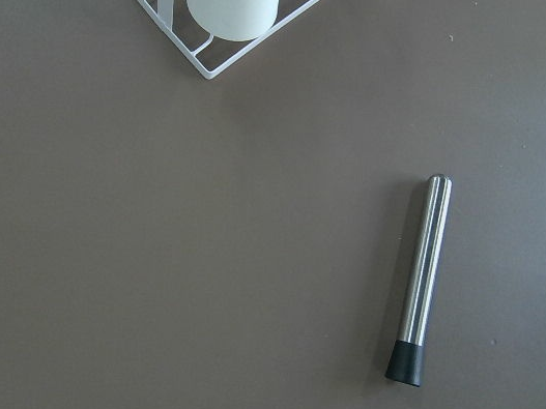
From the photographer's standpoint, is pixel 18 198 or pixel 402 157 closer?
pixel 18 198

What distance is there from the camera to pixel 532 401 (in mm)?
483

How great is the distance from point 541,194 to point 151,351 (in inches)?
17.43

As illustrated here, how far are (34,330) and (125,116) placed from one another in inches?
7.83

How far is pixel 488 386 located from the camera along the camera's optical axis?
1.559 ft

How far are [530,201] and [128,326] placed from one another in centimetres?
43.8

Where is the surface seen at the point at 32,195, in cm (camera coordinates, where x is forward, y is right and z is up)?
(41.4, -20.5, 0.8)

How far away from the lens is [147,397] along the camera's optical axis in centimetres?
40.4

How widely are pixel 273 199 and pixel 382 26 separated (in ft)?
0.785

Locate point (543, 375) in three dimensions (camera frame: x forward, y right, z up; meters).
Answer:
(0.492, 0.277, -0.175)

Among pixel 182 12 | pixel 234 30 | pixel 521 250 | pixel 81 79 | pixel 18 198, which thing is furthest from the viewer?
pixel 521 250

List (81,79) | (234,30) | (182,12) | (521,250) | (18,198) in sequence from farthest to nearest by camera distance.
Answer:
1. (521,250)
2. (182,12)
3. (81,79)
4. (18,198)
5. (234,30)

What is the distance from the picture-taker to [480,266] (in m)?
0.500

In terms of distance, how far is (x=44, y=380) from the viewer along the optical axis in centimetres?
38.9

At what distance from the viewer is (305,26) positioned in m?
0.508

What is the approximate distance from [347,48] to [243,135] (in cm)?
15.5

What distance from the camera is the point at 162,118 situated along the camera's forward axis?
453mm

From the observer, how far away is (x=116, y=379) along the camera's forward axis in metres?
0.401

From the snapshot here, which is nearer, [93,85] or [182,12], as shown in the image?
[93,85]

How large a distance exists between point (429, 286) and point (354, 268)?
7.3cm

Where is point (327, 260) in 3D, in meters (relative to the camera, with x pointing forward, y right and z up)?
(0.463, 0.053, -0.054)

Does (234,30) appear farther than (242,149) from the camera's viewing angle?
No

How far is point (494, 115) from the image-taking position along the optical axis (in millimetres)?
542
